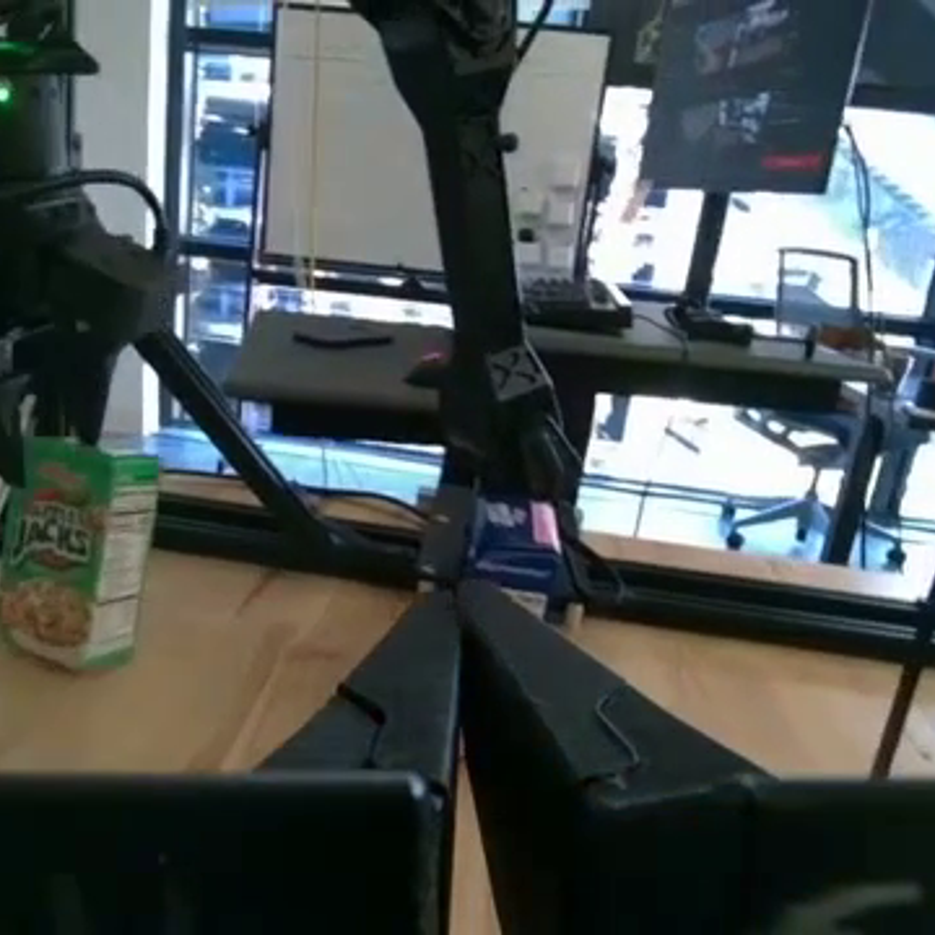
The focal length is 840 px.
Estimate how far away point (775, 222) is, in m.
3.42
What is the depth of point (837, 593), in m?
0.65
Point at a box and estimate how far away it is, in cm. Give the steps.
Position in the image: (87, 505)
Endpoints: (4, 543), (143, 566)
Size in pixels = sqrt((143 - 4)^2 + (566 - 543)^2) = 141 px
True size ≈ 7.9 cm
Distance = focal length * true size / size in pixels = 840 * 7.9 / 141 = 47.1 cm
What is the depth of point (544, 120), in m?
2.89
